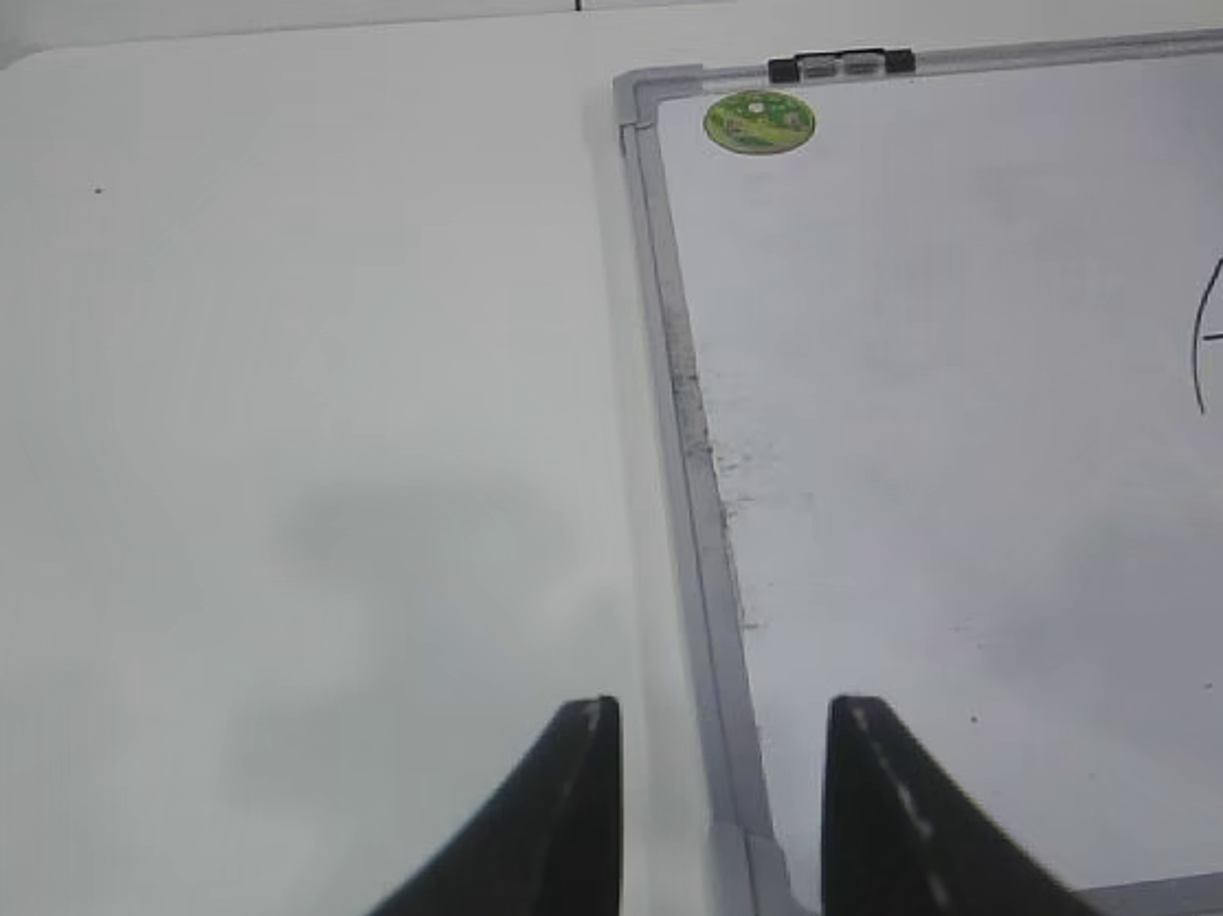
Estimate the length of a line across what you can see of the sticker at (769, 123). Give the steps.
True span: about 5.4 cm
Opposite edges: (705, 123), (815, 123)
Span in pixels = 815 - 705 = 110 px
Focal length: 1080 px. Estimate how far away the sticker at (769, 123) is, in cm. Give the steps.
Distance from the camera = focal length * true span / span in pixels = 1080 * 5.4 / 110 = 53.0 cm
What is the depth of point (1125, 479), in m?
0.393
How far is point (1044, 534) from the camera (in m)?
0.378
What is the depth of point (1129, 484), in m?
0.391
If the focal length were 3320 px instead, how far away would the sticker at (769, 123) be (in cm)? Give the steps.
Distance from the camera = focal length * true span / span in pixels = 3320 * 5.4 / 110 = 163.0 cm
